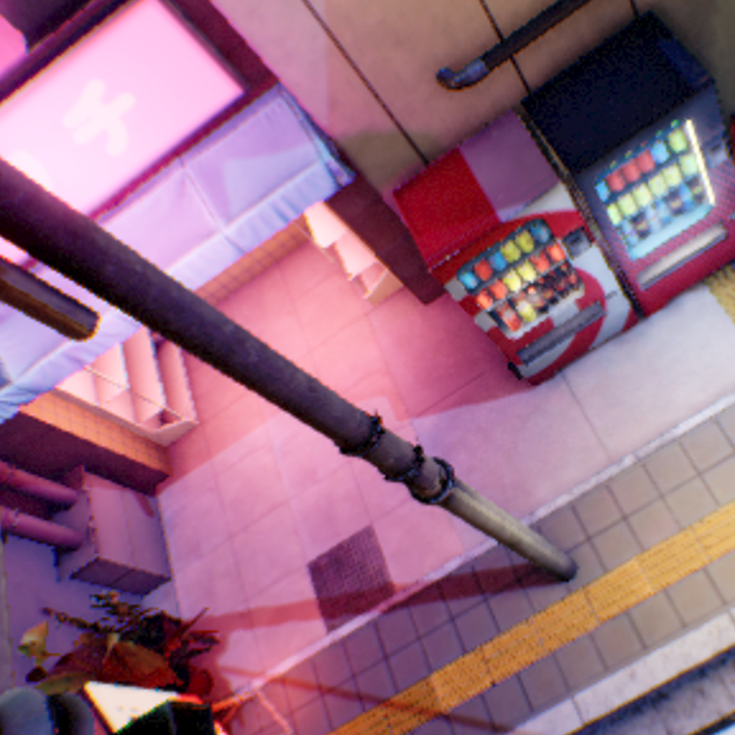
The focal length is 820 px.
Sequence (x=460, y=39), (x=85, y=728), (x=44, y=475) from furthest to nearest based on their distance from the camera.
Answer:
(x=44, y=475)
(x=460, y=39)
(x=85, y=728)

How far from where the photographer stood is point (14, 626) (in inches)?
291

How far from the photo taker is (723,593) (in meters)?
5.71

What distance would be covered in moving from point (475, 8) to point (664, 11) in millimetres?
1507

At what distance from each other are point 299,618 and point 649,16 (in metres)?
5.87

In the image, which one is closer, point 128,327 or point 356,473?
point 128,327

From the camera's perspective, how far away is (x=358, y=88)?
5731mm

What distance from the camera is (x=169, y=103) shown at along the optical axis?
5948 millimetres

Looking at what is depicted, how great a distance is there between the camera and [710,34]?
6.13 meters

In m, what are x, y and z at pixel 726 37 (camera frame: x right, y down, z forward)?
(2.81, -2.57, 6.18)

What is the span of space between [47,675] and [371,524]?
113 inches

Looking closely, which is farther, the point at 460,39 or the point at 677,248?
the point at 677,248

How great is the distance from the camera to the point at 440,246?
5900 mm

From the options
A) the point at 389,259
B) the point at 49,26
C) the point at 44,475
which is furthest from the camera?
the point at 44,475

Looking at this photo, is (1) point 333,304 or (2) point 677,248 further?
(1) point 333,304

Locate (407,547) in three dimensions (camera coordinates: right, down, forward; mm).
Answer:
(395, 1659, 7404)

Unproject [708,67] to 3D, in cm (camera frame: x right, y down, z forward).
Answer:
(275, -239, 636)

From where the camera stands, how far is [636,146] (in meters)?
5.49

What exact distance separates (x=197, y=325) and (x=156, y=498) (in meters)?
6.59

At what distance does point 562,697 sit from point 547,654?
36cm

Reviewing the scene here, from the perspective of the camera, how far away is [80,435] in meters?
8.52

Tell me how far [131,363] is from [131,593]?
2592mm

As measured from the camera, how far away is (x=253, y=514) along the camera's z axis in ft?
28.1
